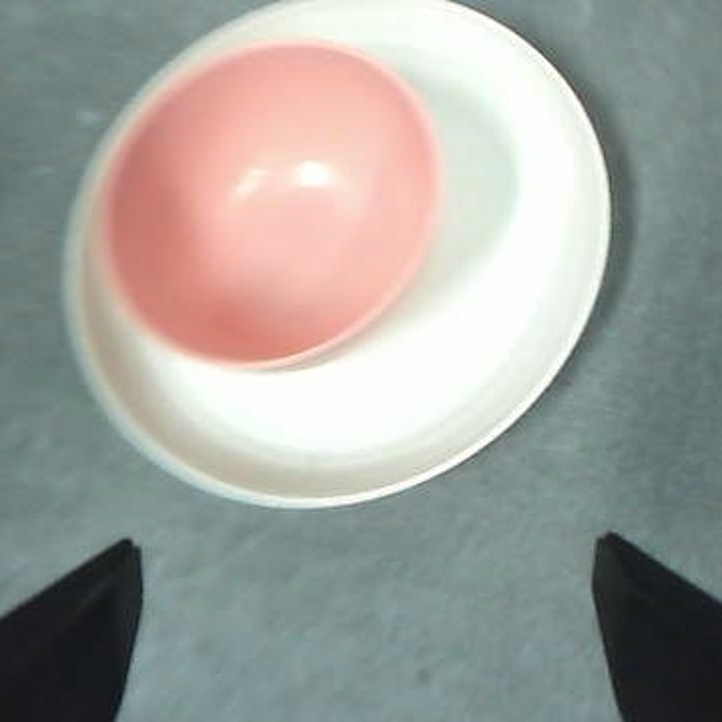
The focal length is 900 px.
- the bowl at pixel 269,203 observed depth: 37cm.
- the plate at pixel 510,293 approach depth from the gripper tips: 22cm.
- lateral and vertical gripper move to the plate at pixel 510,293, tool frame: Right by 5cm and down by 3cm.
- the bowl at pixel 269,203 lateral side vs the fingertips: Left.
